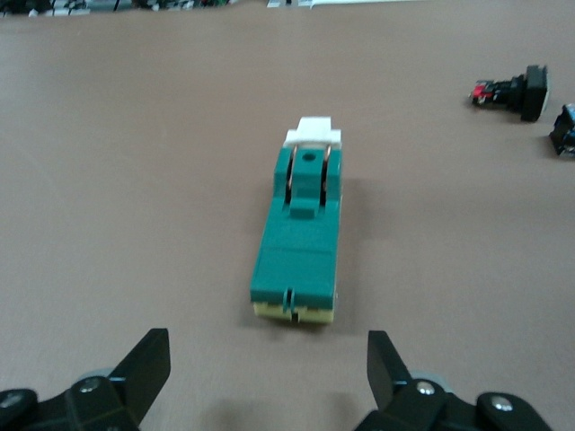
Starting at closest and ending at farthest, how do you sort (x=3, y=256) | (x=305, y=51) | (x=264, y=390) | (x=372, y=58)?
1. (x=264, y=390)
2. (x=3, y=256)
3. (x=372, y=58)
4. (x=305, y=51)

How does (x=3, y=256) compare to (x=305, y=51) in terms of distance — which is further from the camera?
(x=305, y=51)

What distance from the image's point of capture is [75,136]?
0.350 metres

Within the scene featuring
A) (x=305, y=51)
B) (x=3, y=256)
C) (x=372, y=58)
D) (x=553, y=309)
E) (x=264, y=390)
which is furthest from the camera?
(x=305, y=51)

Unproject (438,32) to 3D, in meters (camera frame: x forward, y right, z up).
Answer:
(0.499, 0.215, 0.270)

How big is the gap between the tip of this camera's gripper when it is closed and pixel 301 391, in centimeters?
2.7

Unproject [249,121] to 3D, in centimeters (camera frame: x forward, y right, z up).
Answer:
(35.0, -4.1, 9.8)

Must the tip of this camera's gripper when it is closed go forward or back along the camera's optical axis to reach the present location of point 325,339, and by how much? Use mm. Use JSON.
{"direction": "forward", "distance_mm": 22}

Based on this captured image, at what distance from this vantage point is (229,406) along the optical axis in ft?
0.541

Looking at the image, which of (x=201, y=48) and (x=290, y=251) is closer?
(x=290, y=251)

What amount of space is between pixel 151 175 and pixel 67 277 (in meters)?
0.107

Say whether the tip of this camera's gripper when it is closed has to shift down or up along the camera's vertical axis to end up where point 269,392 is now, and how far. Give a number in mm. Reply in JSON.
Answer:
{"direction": "down", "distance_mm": 22}

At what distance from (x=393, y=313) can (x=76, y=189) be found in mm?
265

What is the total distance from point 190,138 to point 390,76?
9.55 inches

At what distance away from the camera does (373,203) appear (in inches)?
10.16

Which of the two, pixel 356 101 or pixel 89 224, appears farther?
pixel 356 101

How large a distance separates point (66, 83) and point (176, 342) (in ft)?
1.372

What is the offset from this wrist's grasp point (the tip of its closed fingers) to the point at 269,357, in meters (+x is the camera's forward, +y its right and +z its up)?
(0.016, 0.000, -0.010)

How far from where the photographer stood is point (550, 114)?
33.1cm

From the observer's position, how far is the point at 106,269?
0.745ft

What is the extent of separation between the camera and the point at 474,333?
18.3 cm

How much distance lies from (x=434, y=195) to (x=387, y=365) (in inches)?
6.83

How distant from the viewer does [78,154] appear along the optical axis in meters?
0.325

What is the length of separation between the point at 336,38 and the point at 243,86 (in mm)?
190

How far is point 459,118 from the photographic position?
333 mm

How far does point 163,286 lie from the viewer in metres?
0.216

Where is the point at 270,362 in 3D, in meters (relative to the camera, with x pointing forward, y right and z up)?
(0.179, -0.010, -0.074)
